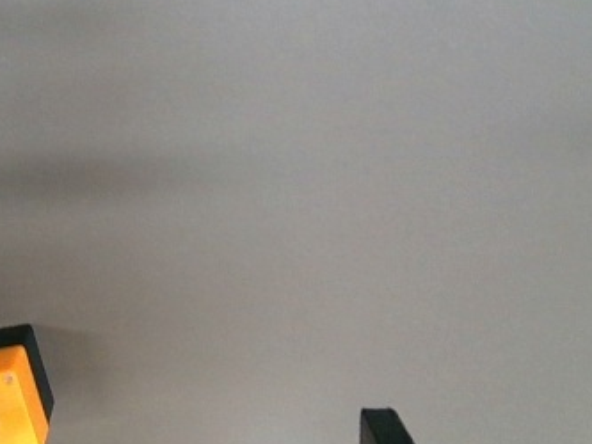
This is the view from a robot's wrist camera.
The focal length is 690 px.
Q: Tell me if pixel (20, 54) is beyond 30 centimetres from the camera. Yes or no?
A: Yes.
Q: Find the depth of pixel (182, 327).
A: 53.5 centimetres.
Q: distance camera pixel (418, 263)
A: 54.6 centimetres.
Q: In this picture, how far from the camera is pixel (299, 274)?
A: 53.3 centimetres.
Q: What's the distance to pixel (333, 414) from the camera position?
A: 59.0 centimetres.
